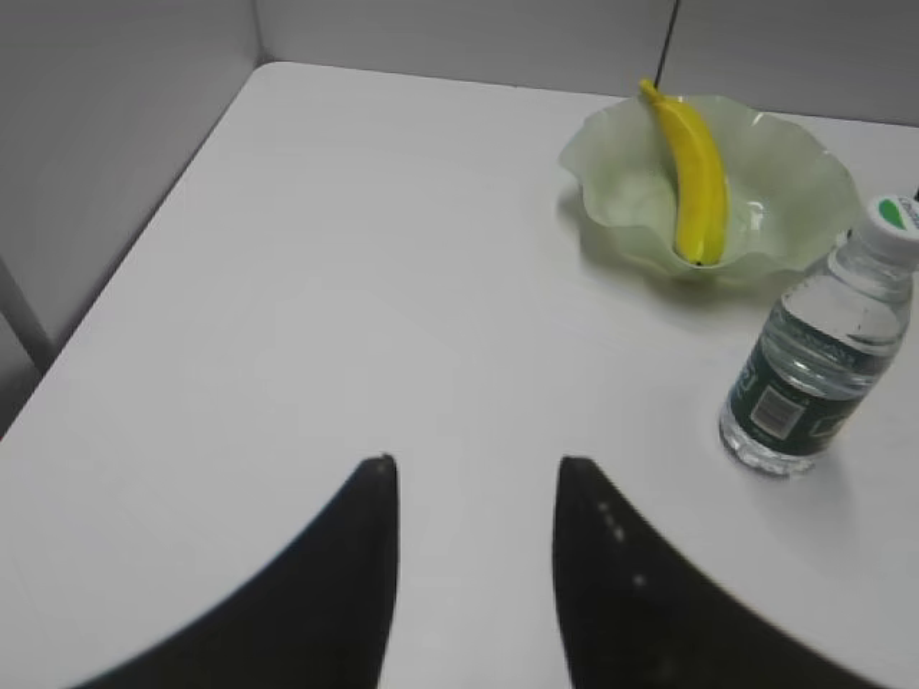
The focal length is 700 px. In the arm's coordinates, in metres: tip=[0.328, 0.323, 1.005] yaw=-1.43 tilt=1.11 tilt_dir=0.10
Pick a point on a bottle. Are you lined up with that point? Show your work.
Bottle: pixel (820, 361)
Where the gripper would land if lowered straight down: below the image
Error right in the image ≈ 0.180 m
Error up in the image ≈ 0.159 m
Image right, in the arm's axes = (cos(yaw), sin(yaw)) = (cos(-1.43), sin(-1.43)) = (0.140, -0.990)
Image up, in the arm's axes = (-sin(yaw), cos(yaw)) = (0.990, 0.140)
Move = error right * image right + error up * image up = 0.180 * (0.140, -0.990) + 0.159 * (0.990, 0.140) = (0.183, -0.156) m
Goal = tip + move = (0.328, 0.323) + (0.183, -0.156) = (0.511, 0.167) m
Distance to move = sqrt(0.183^2 + (-0.156)^2) = 0.240 m
Lined up (within 0.02 m)? 0.240 >= 0.02, so no
